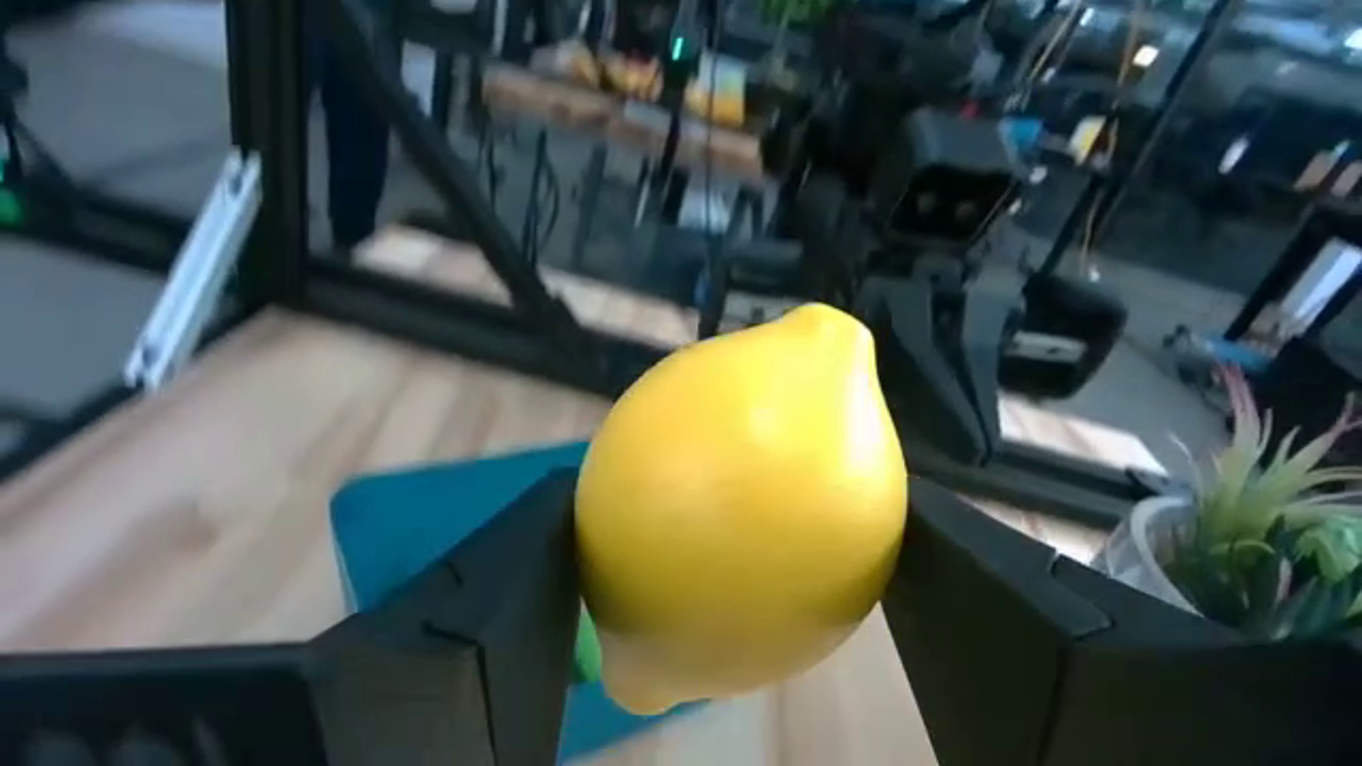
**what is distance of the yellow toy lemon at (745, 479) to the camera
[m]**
0.081 m from the camera.

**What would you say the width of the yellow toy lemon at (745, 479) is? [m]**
0.043 m, roughly.

